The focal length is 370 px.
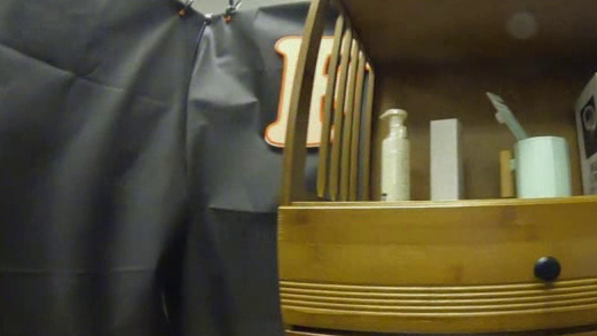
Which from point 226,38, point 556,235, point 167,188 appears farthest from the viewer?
point 226,38

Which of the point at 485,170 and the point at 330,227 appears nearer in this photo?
the point at 330,227

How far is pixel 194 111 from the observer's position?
0.903 meters

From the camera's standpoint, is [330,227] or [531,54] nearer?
[330,227]

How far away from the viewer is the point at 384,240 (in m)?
0.345

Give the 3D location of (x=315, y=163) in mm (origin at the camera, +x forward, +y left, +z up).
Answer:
(854, -40, 12)

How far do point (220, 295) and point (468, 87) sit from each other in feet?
2.514

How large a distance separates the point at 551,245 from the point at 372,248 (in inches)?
6.90

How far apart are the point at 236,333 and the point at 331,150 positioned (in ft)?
1.767

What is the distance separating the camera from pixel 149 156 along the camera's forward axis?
769 millimetres

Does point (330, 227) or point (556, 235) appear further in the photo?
point (330, 227)

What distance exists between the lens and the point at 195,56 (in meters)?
0.952

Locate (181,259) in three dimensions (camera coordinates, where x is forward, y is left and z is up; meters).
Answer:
(0.781, 0.279, -0.217)

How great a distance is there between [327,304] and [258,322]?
501 mm

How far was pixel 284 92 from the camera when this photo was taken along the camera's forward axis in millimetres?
920

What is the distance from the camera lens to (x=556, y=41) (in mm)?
556

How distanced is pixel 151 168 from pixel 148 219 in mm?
123

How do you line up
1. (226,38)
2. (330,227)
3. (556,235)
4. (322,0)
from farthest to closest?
(226,38), (322,0), (330,227), (556,235)

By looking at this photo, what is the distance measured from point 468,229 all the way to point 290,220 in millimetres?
187

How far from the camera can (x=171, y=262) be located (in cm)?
74.8

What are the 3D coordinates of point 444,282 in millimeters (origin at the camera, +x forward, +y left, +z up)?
(310, -130, -124)

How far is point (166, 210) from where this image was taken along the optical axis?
75.8 centimetres

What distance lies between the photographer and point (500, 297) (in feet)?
0.926
